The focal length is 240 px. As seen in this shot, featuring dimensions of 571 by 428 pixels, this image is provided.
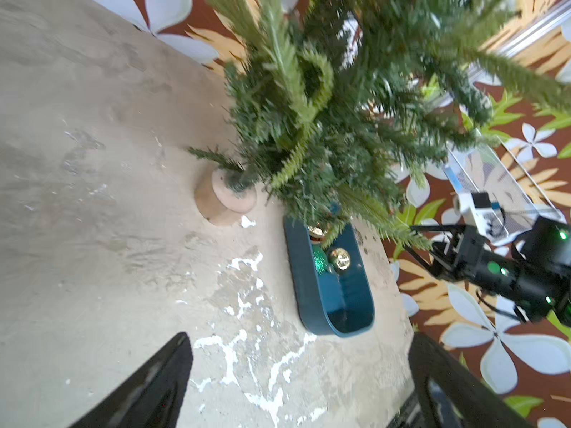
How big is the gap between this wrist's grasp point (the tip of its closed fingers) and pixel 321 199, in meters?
0.124

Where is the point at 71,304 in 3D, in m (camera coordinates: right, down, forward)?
(-0.193, 0.077, 0.232)

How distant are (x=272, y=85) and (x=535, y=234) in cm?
40.0

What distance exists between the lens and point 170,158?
36.1cm

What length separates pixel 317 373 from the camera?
389 mm

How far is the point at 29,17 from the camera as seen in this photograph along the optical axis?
30.8cm

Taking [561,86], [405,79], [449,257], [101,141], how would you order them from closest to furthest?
[561,86], [405,79], [101,141], [449,257]

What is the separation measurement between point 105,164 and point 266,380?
12.82 inches

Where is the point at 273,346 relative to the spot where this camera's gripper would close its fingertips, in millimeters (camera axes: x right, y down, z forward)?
(-23, 132, 259)

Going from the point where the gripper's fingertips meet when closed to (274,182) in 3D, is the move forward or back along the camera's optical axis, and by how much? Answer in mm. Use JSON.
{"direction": "forward", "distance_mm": 73}

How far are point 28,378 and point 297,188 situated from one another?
25.2cm

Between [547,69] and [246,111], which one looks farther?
[547,69]

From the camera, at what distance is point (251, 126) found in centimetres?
18.1

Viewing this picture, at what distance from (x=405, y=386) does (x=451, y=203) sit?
1.634ft

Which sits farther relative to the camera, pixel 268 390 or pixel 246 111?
pixel 268 390

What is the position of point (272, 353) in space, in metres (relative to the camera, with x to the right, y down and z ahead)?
(-0.017, 0.189, 0.349)

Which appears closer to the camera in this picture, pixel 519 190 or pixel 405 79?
pixel 405 79

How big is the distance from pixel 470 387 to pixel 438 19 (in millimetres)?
173

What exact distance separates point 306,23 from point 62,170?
0.280m

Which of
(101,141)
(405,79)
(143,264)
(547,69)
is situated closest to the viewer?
(405,79)

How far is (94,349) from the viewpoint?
0.230 meters

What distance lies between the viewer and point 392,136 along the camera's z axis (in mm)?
214

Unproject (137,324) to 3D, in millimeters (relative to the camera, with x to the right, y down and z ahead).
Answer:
(-151, 106, 258)

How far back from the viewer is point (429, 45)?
143 mm

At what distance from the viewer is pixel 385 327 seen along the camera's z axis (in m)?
0.589

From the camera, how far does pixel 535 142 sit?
1.900ft

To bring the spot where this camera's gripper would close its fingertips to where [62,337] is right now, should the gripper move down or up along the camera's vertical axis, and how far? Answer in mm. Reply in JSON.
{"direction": "down", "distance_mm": 50}
